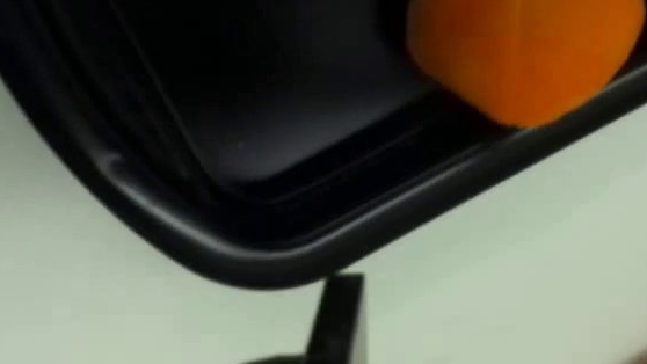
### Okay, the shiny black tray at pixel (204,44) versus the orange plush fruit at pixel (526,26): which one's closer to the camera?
the orange plush fruit

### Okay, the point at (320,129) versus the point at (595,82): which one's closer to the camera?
the point at (595,82)

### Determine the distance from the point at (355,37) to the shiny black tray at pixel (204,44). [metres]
0.041 m

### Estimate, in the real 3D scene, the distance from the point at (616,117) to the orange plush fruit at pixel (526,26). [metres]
0.049 m

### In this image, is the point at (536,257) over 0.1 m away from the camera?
yes

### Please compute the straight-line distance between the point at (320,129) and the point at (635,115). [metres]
0.102 m

